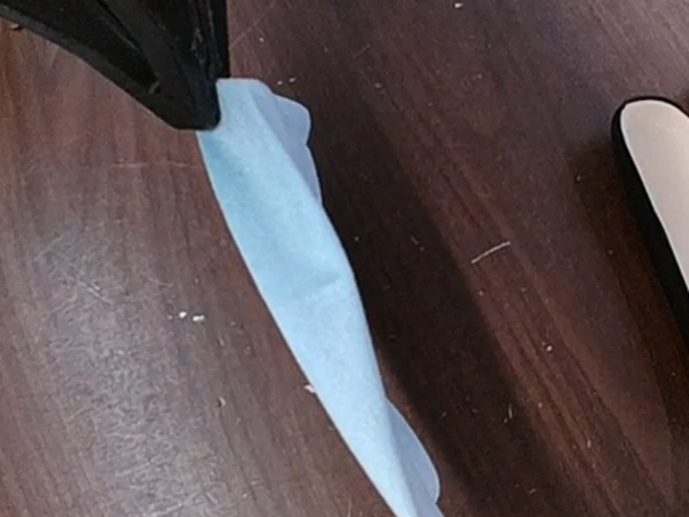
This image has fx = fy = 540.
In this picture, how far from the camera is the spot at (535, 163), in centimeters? 22.4
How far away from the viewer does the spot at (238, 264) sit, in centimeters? 20.9
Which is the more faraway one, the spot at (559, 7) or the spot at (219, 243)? spot at (559, 7)
